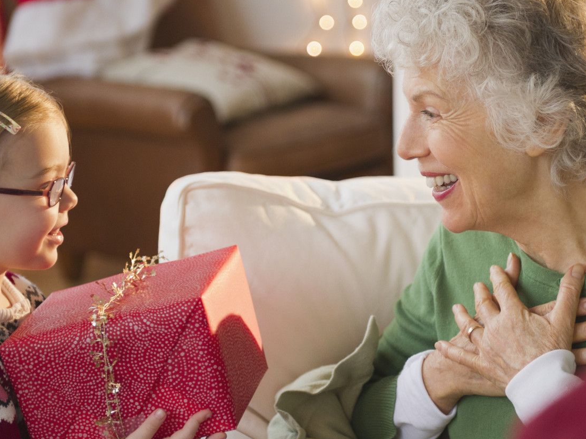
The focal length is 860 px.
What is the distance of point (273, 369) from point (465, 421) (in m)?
0.36

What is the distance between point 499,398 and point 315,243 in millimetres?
450

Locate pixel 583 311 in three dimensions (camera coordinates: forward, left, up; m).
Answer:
(1.17, -0.41, -0.13)

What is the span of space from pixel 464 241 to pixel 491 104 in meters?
0.29

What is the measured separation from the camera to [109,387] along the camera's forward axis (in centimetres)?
109

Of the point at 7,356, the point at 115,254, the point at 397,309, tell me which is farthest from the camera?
the point at 115,254

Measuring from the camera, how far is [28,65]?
11.4 ft

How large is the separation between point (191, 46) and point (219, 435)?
3008 mm

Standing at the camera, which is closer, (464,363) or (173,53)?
(464,363)

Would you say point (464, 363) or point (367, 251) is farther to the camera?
point (367, 251)

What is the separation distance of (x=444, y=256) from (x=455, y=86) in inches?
12.6

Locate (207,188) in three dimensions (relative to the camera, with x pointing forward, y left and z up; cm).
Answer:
(151, 15, 5)

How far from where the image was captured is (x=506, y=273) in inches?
50.7

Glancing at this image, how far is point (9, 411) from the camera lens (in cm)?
114

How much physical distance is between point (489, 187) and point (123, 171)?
7.37 ft

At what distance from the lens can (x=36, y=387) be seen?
1080 millimetres

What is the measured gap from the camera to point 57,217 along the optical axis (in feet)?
4.36

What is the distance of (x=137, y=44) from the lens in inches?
148

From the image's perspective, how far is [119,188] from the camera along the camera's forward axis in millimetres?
3314

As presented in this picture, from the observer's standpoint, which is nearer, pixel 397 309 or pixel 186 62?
pixel 397 309

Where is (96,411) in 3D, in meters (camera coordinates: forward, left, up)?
(1.10, 0.25, -0.24)

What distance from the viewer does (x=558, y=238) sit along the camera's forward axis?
4.08ft

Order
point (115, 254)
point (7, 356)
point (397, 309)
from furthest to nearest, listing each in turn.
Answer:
point (115, 254) → point (397, 309) → point (7, 356)
